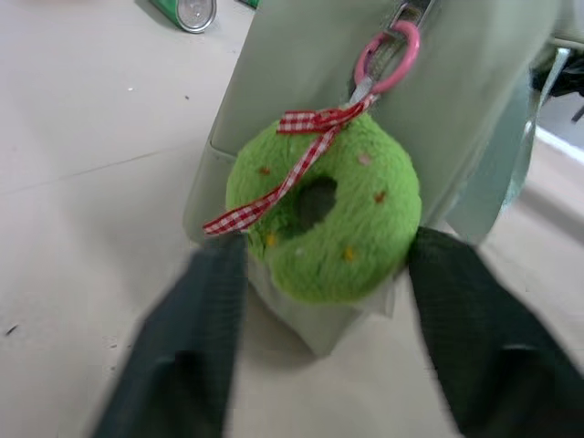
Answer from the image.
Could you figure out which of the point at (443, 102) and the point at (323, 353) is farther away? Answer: The point at (323, 353) is further away.
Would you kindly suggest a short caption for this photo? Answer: Green plush donut keychain with checkered ribbon
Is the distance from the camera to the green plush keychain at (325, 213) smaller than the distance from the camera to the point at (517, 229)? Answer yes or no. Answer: yes
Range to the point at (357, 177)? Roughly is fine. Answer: That's 10 cm.
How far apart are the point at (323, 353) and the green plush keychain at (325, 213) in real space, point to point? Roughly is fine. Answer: Just about 9 cm.
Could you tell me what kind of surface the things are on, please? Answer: A plain, whitish, flat surface
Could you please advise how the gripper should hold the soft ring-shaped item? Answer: Please grip its plush body gently, taking care not to snag the ribbon or pull on the clasp.
